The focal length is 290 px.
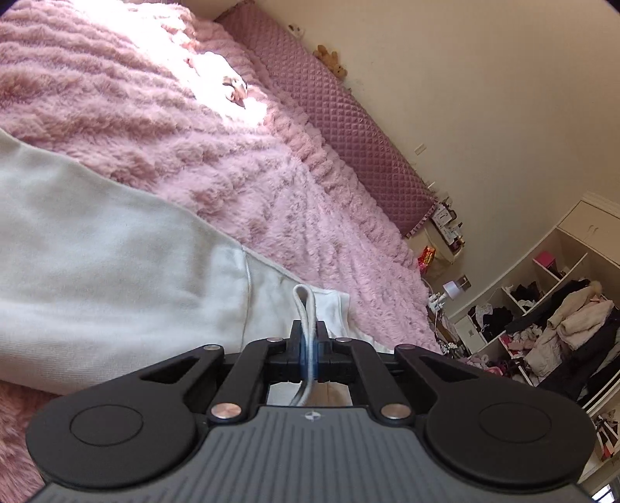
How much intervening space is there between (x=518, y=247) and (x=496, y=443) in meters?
2.890

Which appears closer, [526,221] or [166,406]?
[166,406]

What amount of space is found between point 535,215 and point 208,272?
2854mm

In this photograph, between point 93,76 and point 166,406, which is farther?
point 93,76

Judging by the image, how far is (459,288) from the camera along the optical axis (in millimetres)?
2370

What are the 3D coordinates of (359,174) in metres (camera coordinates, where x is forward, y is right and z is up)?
(1.753, 0.309, 0.526)

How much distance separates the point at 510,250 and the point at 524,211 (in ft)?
1.315

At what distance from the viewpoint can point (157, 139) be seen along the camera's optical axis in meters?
0.295

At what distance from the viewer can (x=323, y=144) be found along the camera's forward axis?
5.152 feet

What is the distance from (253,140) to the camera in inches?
30.61

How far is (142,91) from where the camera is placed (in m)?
0.334

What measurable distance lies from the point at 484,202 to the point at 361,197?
1.225 m

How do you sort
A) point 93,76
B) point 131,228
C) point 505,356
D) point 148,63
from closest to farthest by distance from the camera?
point 131,228
point 93,76
point 148,63
point 505,356

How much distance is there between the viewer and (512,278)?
230.4 centimetres

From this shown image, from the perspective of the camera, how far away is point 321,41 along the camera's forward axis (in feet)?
5.354

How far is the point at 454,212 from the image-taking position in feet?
6.639

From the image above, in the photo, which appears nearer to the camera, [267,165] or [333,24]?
[267,165]

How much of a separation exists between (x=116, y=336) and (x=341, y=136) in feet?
5.828

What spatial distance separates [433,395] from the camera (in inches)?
2.55

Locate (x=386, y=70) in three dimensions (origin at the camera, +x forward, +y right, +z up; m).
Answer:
(1.717, 0.549, 1.354)

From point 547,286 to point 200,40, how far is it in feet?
10.721

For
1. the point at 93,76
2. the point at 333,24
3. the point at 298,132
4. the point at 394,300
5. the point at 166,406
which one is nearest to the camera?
the point at 166,406

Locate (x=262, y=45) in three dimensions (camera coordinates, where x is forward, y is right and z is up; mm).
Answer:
(1438, -300, 1336)
